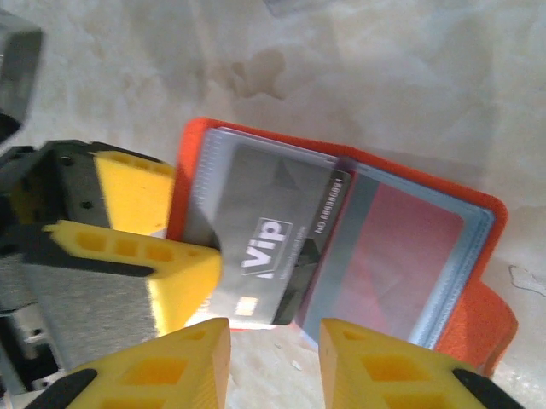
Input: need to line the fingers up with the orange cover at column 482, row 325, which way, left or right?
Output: Right
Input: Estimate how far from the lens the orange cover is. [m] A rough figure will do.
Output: 0.13 m
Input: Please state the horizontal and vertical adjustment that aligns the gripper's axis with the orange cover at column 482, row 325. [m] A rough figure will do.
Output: Right by 0.08 m and down by 0.02 m
